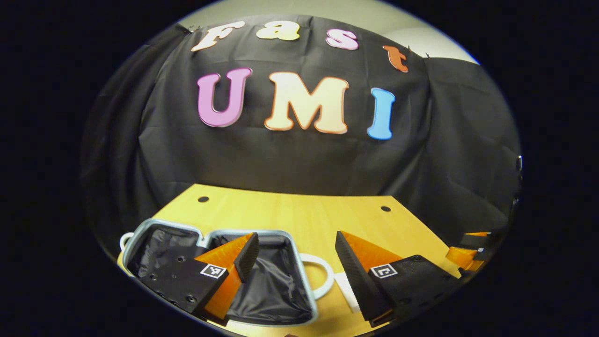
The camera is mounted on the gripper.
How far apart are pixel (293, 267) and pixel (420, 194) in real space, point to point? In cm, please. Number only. 90.1
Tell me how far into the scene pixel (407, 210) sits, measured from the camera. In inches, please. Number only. 22.4
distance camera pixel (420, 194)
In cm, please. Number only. 70.6
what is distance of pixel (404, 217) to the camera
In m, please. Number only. 0.516
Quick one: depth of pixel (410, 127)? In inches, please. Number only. 25.3
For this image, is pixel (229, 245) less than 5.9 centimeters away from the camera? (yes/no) No.
